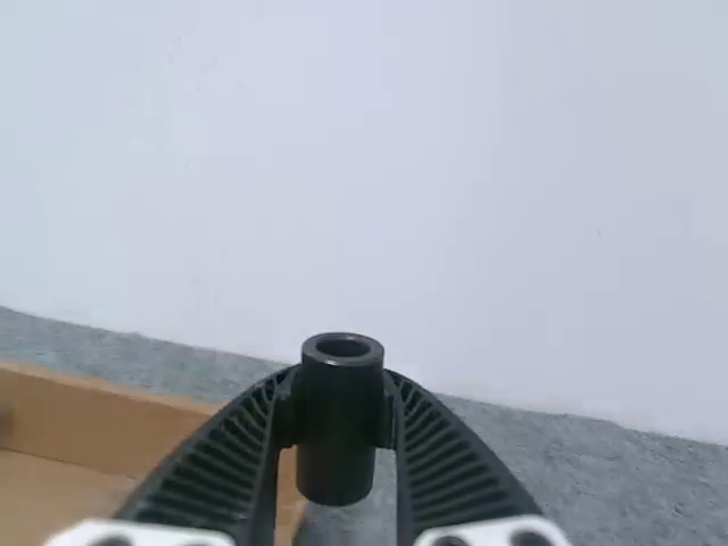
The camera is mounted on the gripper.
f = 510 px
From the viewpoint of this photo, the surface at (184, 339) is 13.8 inches away.
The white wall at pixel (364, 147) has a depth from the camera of 12.1 inches.
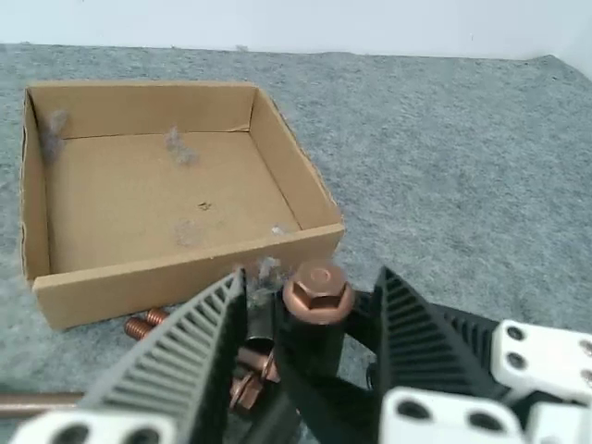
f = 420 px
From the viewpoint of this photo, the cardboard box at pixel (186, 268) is 9.1 inches away.
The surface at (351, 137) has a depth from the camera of 16.3 inches.
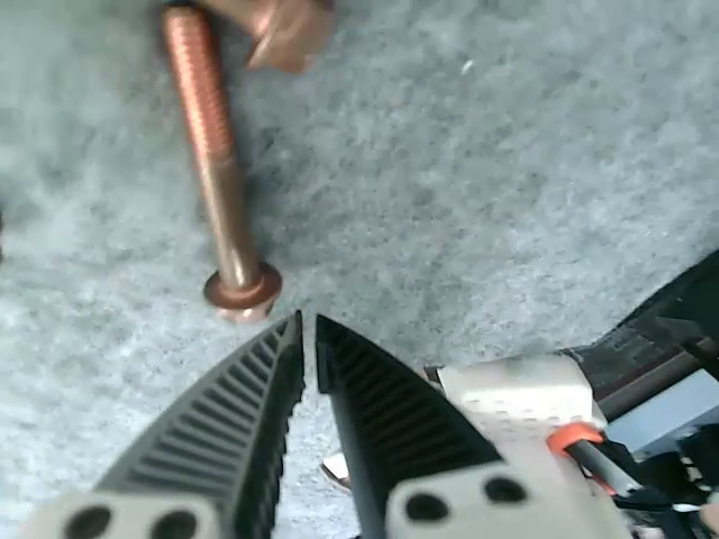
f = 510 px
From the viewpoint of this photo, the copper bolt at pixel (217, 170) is 4.4 inches away.
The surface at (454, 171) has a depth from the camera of 5.1 inches.
